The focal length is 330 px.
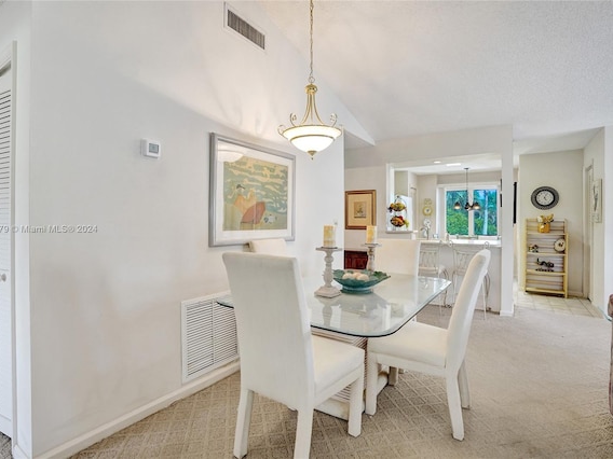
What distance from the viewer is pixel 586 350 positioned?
3.19 meters

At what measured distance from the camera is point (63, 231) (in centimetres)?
173

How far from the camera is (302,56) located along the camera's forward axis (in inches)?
142

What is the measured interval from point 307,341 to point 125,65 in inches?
76.1

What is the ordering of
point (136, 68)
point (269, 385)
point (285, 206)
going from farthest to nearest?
point (285, 206), point (136, 68), point (269, 385)

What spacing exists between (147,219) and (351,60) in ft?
8.92

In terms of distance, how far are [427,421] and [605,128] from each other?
4.55m

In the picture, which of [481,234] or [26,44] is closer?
[26,44]

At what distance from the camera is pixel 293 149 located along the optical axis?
11.4ft

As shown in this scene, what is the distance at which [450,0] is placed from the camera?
271 cm

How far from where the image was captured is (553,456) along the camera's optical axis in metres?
1.75

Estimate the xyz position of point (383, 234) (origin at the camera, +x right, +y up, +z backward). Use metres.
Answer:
(1.22, -0.08, -5.30)

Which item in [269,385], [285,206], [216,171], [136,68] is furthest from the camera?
[285,206]

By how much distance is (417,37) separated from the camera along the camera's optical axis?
123 inches

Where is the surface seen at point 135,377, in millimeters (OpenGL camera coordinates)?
(-1062, -920, -2059)

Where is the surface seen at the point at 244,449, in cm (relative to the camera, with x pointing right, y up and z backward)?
(-32, -114, -172)

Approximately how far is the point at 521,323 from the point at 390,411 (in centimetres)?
280

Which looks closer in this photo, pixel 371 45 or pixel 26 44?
pixel 26 44

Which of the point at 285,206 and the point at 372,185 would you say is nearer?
the point at 285,206

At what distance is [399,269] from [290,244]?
1.10 m

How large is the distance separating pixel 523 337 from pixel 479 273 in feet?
7.72

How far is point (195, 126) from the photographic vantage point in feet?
8.02

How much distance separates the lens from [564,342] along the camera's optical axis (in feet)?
11.2
